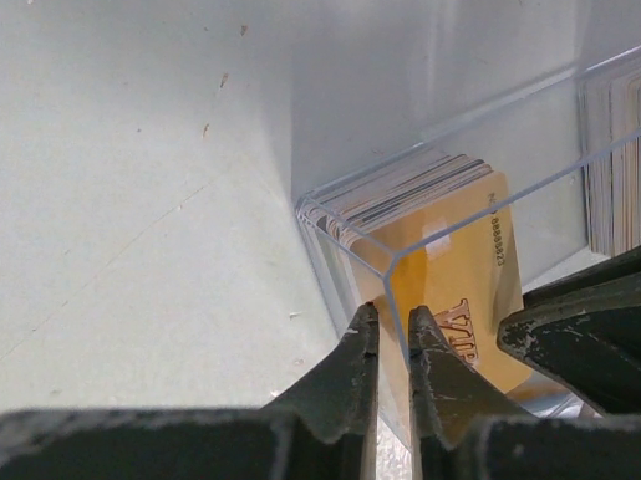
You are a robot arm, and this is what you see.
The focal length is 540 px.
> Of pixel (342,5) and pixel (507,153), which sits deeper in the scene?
pixel (507,153)
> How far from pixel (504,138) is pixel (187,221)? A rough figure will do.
around 5 in
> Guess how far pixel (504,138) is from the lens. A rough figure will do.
around 8 in
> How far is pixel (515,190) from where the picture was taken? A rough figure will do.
around 9 in
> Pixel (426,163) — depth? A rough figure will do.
around 7 in
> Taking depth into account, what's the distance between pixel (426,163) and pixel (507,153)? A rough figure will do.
around 2 in
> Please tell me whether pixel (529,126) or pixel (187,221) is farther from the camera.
pixel (529,126)
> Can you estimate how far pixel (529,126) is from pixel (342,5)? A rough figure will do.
around 4 in
